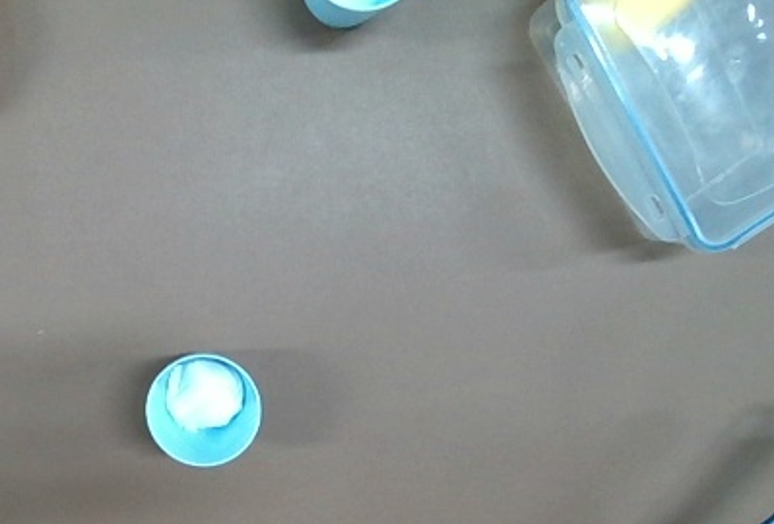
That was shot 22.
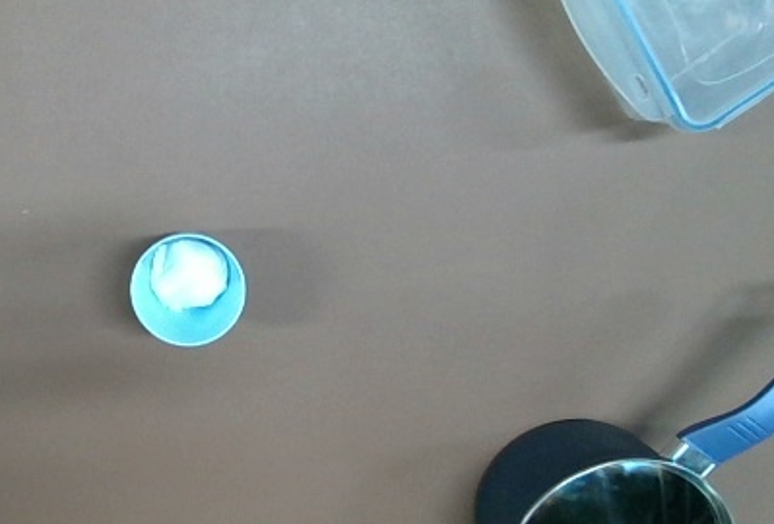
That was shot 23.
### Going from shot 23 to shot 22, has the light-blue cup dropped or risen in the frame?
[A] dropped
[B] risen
[A]

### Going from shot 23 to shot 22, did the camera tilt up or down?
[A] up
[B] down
[A]

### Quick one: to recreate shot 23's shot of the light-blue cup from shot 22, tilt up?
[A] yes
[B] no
[B]

